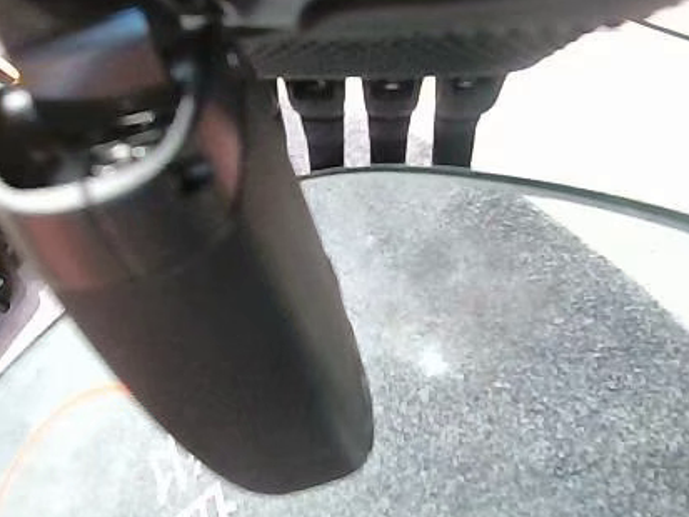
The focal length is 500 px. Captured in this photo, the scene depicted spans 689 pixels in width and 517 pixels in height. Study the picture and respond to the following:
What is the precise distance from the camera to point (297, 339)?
0.07m

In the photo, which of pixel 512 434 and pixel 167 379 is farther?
pixel 512 434

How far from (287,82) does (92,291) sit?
0.253 ft

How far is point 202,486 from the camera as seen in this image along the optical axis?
158 millimetres

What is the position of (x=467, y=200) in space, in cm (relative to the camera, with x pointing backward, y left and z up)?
(-17.1, -4.3, 2.0)

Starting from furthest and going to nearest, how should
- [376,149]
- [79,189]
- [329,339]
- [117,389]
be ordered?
[117,389] > [376,149] > [329,339] > [79,189]

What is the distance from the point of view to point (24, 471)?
0.20 meters

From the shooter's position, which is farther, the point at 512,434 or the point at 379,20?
the point at 512,434

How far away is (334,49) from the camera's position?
6.9 cm

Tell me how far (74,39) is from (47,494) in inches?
7.64

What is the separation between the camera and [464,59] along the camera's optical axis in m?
0.07

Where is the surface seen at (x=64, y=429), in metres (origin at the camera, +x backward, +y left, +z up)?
(-0.198, 0.107, -0.065)

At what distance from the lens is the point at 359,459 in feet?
0.29

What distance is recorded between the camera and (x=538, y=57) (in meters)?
0.07

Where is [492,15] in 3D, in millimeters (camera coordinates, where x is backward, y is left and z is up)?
(-61, -19, 31)

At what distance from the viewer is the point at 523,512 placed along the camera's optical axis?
0.17 m

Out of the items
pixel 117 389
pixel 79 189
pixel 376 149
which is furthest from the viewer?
pixel 117 389

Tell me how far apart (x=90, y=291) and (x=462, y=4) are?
2.12 inches

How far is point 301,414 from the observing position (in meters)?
0.07

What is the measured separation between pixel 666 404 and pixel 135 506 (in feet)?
0.55

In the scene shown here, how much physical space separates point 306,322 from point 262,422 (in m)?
0.02

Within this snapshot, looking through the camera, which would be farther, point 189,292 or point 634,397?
point 634,397

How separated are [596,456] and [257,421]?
13.4 centimetres
